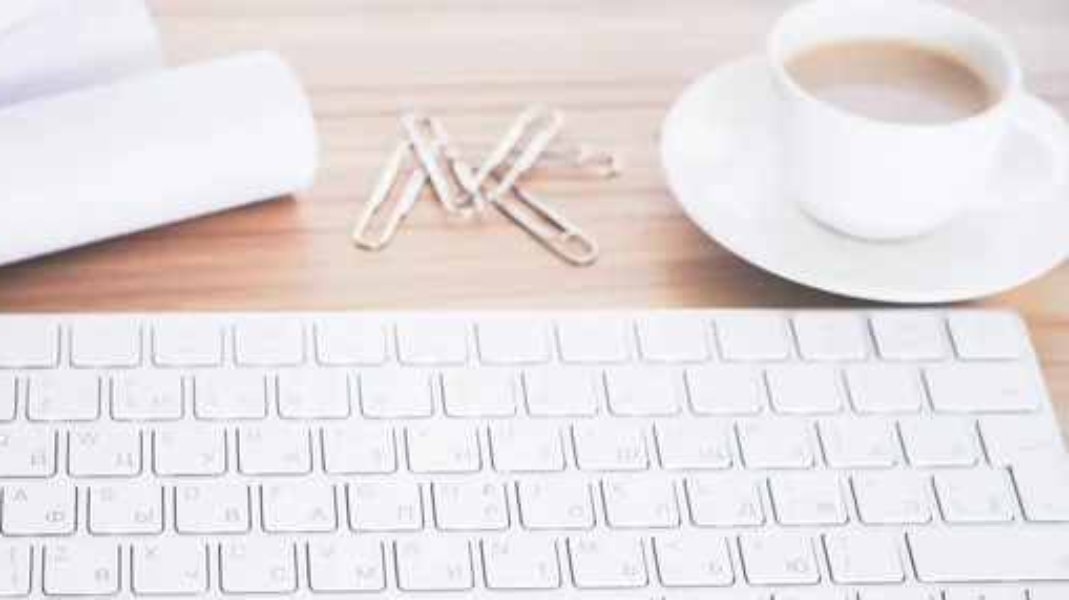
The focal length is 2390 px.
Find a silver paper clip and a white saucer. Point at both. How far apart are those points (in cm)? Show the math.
Silver paper clip: pixel (385, 194), depth ≈ 61.3 cm
White saucer: pixel (824, 256), depth ≈ 59.1 cm
Gap in the image plane ≈ 11.0 cm
Depth gap = 61.3 − 59.1 = 2.2 cm
Distance = √(gap in the image plane² + depth gap²) = √(11.0² + 2.2²) = 11.2 cm
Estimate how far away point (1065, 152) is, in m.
0.603
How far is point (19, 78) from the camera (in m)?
0.607
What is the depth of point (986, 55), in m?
0.589
